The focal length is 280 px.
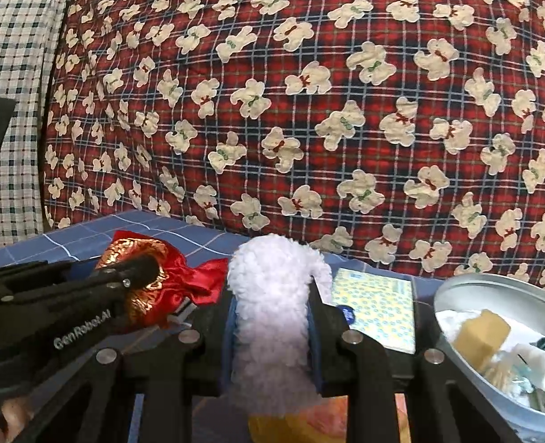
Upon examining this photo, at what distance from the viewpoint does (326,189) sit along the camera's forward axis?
0.442 m

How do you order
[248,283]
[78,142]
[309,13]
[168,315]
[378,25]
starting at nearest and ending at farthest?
[248,283], [168,315], [378,25], [309,13], [78,142]

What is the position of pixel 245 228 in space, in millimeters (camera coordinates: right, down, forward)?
(-50, 13, 522)

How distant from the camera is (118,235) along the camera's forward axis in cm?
16.7

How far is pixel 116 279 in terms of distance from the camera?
0.422ft

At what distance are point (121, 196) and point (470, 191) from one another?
0.794 meters

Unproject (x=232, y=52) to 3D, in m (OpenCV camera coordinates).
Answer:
(-0.071, -0.300, 0.420)

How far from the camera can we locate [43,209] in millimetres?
718

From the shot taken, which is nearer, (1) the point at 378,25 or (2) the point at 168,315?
(2) the point at 168,315

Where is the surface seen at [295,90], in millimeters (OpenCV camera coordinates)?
(38, -209, 404)

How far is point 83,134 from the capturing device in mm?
651

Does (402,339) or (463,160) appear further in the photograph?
(463,160)

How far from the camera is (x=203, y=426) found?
0.152 m

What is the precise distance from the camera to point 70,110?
2.116 feet

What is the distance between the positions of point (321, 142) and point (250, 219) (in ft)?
0.631

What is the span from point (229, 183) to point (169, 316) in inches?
13.88

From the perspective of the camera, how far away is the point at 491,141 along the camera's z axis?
0.326 metres

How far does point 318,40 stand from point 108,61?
54.4cm

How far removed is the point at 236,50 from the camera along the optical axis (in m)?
0.417

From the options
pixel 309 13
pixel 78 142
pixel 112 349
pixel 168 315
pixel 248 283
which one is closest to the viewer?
pixel 112 349

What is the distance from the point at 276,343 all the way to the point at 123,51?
73.0 cm

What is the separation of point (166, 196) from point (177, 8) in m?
0.446

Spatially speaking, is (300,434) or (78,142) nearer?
(300,434)
